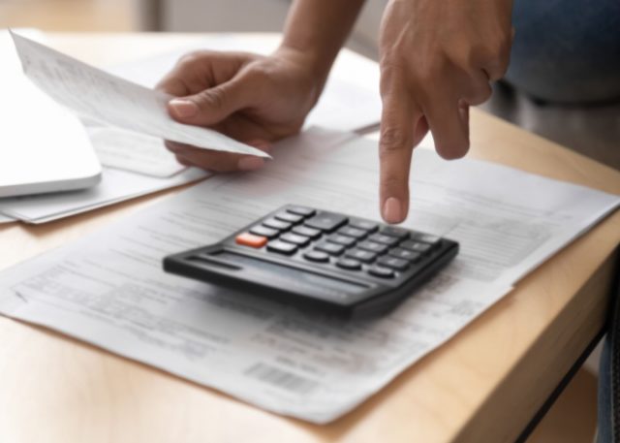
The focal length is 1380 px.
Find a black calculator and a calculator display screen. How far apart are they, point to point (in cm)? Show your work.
Black calculator: at (321, 260), depth ~ 74.0 cm
Calculator display screen: at (294, 275), depth ~ 72.7 cm
Gap across the image ~ 1.6 cm
Depth gap = 74.0 - 72.7 = 1.3 cm
Total distance = sqrt(gap across the image**2 + depth gap**2) = sqrt(1.6**2 + 1.3**2) = 2.1 cm
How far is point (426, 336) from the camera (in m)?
0.705
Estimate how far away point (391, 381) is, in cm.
67.5
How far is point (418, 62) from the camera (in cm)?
82.8
